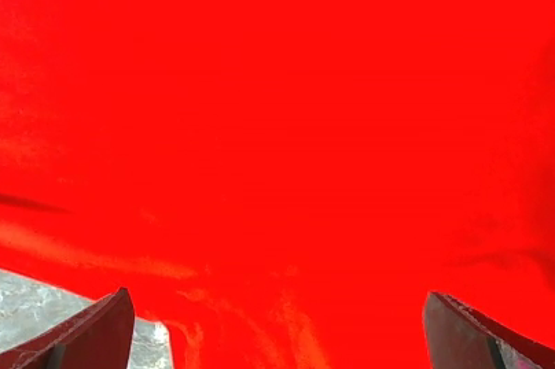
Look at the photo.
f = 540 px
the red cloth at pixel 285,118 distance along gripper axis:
3.8 in
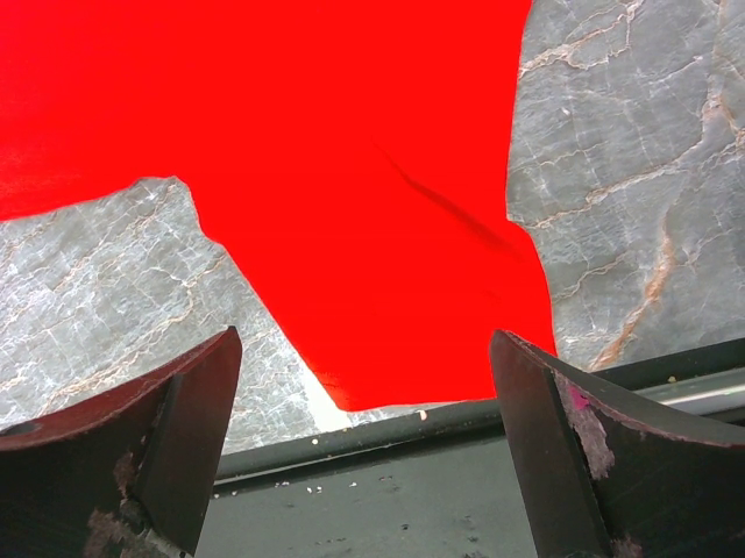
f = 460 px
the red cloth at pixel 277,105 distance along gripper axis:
5.6 in
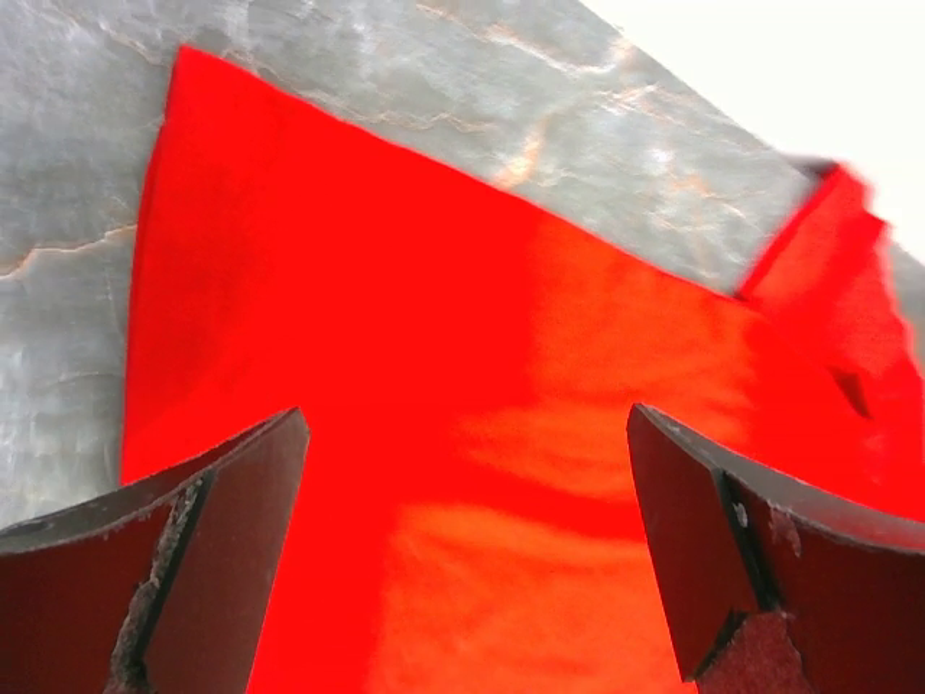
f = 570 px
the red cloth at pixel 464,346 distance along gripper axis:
2.0 in
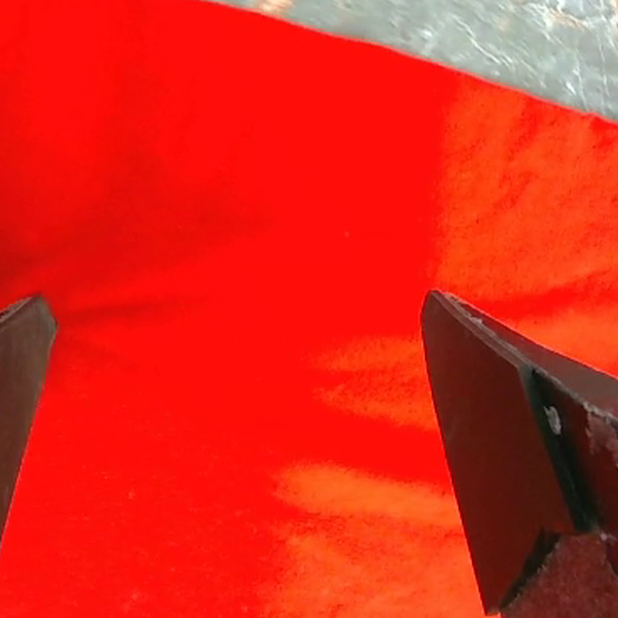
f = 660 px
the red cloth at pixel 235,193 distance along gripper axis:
1.2 in
